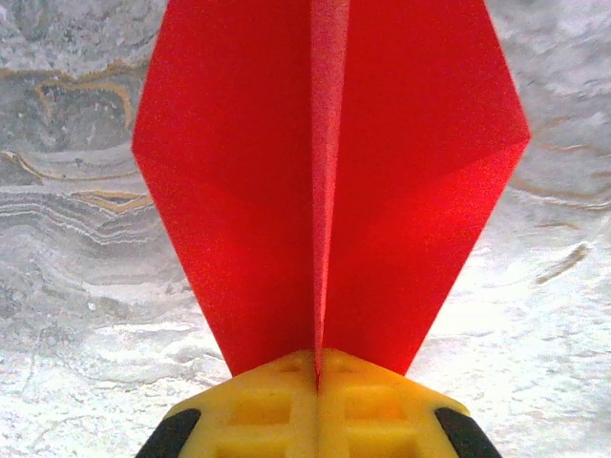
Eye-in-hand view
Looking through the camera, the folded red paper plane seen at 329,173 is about 7.9 cm away.
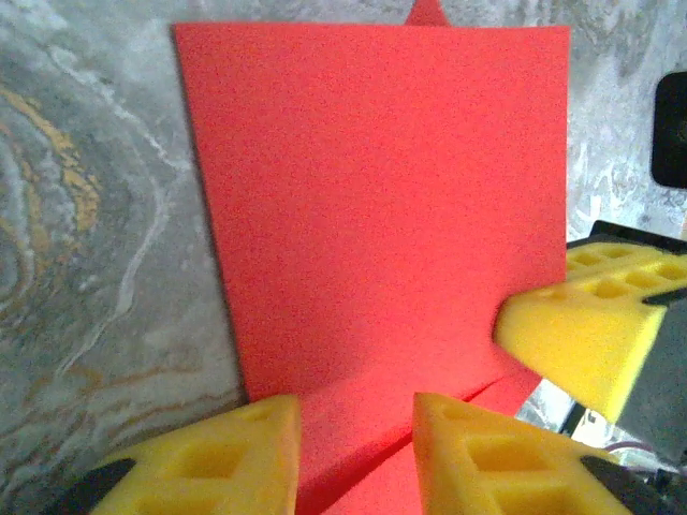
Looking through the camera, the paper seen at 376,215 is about 9.4 cm away.
